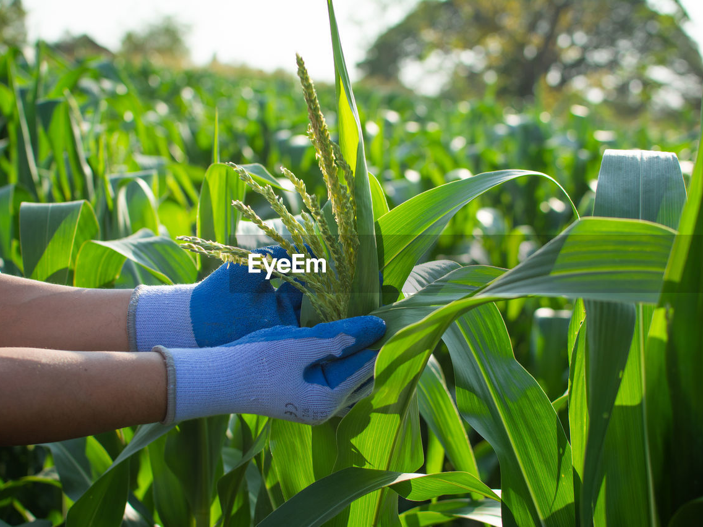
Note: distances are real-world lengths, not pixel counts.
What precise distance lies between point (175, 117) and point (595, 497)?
5080mm

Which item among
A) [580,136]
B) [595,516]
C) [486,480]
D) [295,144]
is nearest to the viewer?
[595,516]

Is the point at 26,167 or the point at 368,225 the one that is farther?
the point at 26,167

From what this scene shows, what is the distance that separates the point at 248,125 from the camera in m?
3.78

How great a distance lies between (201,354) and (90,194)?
1.25m

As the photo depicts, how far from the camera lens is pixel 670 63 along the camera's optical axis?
88.0ft

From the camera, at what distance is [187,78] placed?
385 inches

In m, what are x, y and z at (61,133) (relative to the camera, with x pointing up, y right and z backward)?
(0.50, -1.11, -2.02)

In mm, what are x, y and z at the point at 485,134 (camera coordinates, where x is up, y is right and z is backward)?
(1191, 1237, -4914)

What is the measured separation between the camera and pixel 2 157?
246 cm

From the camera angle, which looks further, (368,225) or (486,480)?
(486,480)

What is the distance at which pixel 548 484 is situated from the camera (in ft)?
2.56

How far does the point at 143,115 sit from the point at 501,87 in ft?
82.4

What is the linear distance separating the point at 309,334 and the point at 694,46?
3382 centimetres

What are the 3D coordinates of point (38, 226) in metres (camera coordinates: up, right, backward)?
(0.09, -0.74, -1.25)

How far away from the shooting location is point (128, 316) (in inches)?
39.1

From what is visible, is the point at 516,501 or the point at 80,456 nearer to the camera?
the point at 516,501

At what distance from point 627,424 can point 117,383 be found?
2.23 ft

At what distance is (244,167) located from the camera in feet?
3.80

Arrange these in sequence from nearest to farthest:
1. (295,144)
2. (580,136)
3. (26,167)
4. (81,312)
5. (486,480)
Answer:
(81,312) → (486,480) → (26,167) → (295,144) → (580,136)

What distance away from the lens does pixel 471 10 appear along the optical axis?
2580 cm

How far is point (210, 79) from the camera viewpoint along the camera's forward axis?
11083mm

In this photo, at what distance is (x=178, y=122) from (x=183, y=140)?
41.4 inches
